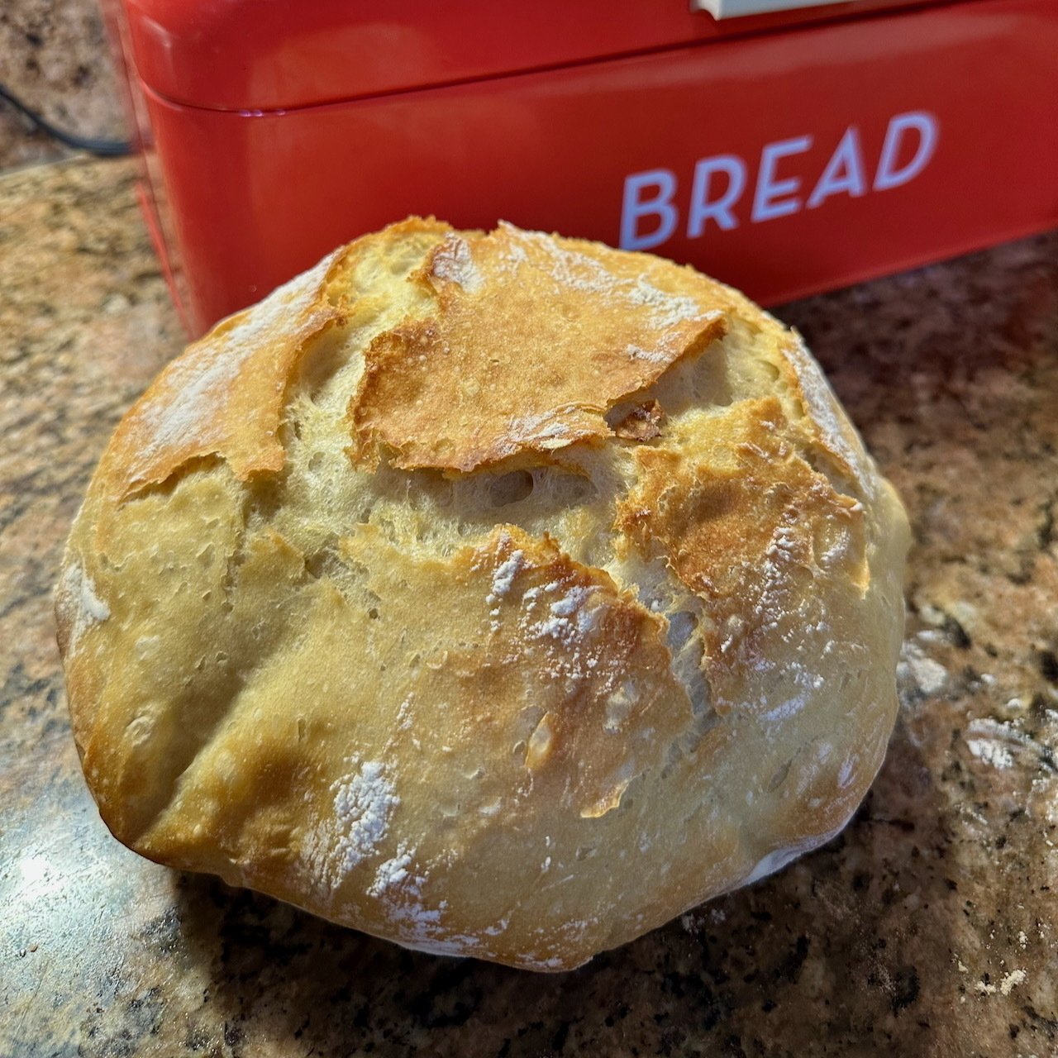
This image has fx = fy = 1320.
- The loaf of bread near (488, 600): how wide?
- about 210 millimetres
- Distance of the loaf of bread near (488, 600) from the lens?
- about 318 millimetres
